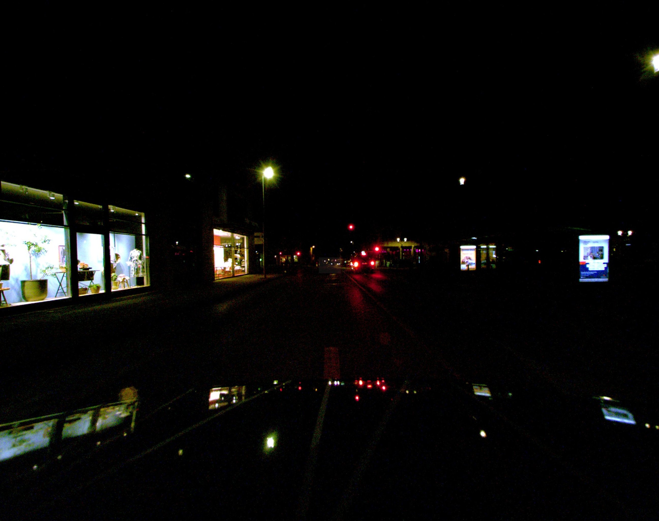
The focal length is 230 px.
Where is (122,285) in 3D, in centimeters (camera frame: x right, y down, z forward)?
(-843, 90, 936)

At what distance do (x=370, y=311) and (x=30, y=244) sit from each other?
10.5 metres

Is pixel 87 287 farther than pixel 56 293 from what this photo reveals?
Yes

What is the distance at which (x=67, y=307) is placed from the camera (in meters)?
7.17

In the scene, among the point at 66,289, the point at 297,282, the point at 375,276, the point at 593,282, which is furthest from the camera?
the point at 375,276

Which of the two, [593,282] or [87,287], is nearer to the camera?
[87,287]

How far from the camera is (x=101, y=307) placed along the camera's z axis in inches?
301

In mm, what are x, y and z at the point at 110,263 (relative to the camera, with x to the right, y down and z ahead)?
(-8570, 1, 8997)

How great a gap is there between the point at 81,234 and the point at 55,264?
126cm

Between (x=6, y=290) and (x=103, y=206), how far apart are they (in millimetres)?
3461

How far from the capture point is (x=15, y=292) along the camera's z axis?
21.8 feet

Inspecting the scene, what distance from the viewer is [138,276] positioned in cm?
998

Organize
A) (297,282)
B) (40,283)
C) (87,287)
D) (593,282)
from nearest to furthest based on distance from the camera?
(40,283) < (87,287) < (593,282) < (297,282)

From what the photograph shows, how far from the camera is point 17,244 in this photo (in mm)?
6719

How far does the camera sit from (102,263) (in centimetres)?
824

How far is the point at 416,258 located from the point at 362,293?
2990cm

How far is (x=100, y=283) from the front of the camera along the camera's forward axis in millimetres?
8949

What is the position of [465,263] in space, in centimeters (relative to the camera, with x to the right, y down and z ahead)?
(1031, 6, 1771)

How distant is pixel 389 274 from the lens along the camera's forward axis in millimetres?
20763

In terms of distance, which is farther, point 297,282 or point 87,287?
point 297,282

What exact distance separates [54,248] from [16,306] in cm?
194

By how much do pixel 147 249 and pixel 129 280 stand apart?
1.56 m

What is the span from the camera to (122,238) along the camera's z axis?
992 centimetres
